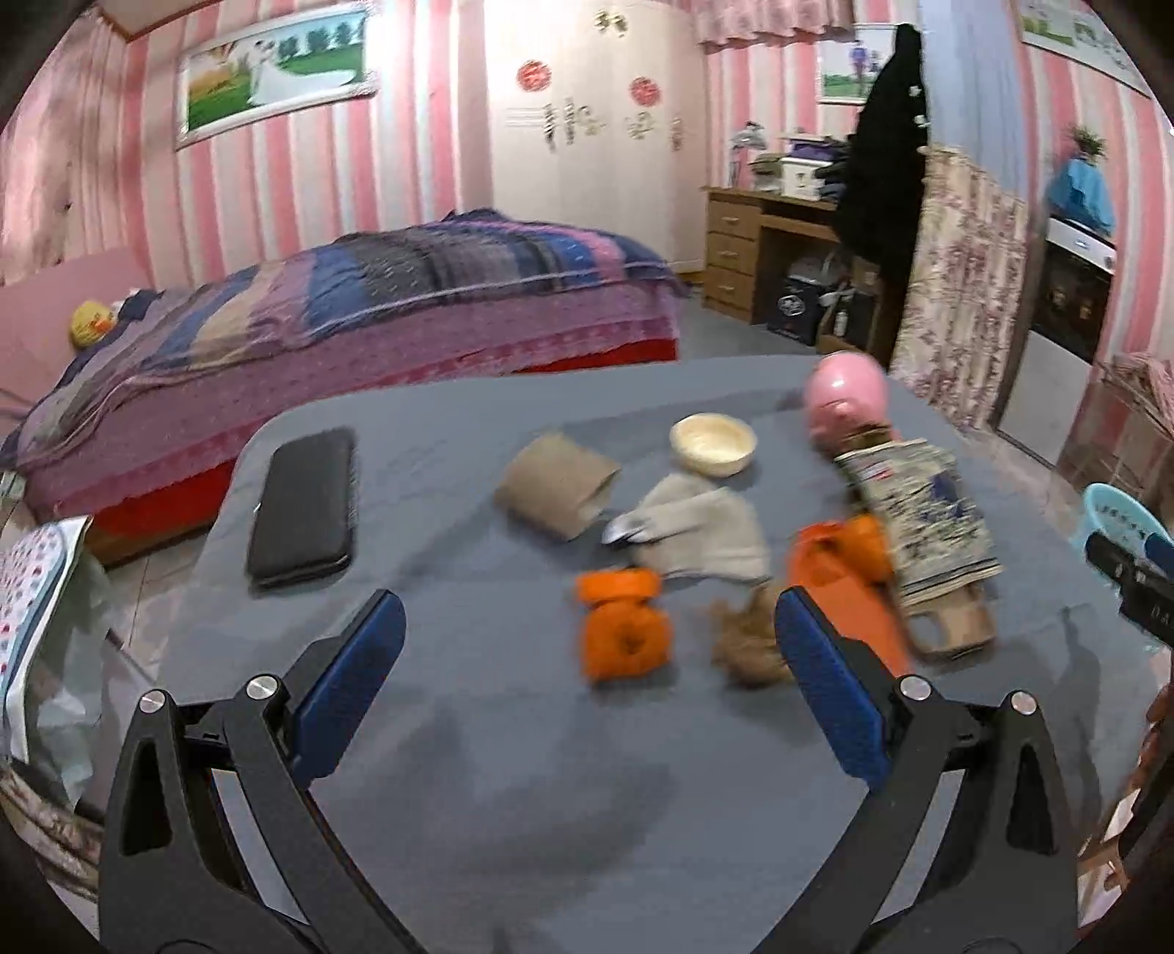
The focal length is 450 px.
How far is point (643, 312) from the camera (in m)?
1.251
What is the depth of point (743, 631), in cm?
18.3
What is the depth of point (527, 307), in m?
1.088
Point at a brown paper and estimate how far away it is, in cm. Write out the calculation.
Location: (556, 485)
Edges: (513, 461), (603, 508)
Apparent span = √((603 − 513)² + (508 − 461)²) = 102 px
True span ≈ 6.5 cm
Distance from the camera = focal length × true span ÷ apparent span = 450 × 6.5 ÷ 102 = 28.7 cm
